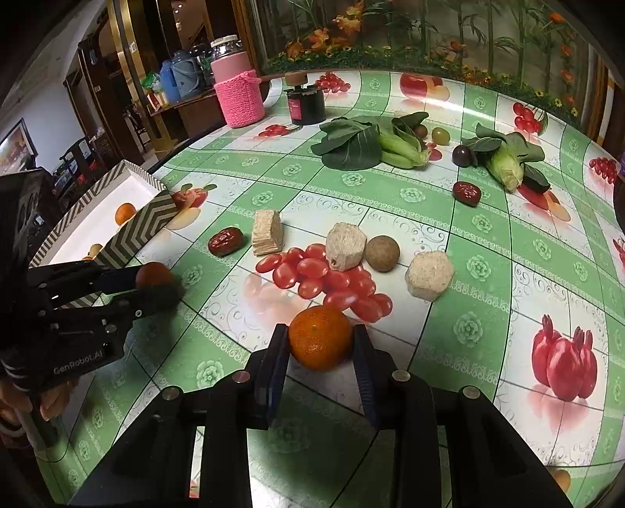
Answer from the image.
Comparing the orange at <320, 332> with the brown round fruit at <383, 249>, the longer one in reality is the orange.
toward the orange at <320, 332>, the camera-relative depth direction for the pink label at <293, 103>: closer
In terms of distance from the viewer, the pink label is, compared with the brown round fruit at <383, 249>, farther.
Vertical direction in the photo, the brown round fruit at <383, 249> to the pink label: up.
